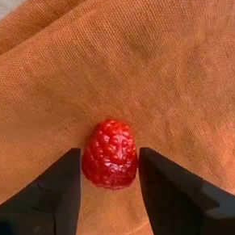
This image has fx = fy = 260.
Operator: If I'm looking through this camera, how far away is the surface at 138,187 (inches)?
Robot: 5.1 in.
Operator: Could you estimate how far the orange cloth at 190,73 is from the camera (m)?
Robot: 0.098 m.
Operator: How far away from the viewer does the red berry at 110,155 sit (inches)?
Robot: 3.9 in.
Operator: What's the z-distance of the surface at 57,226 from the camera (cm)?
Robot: 6.0 cm.
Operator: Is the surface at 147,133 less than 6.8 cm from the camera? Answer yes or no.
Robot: No.
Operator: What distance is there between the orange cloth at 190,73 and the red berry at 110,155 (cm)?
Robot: 4.2 cm.
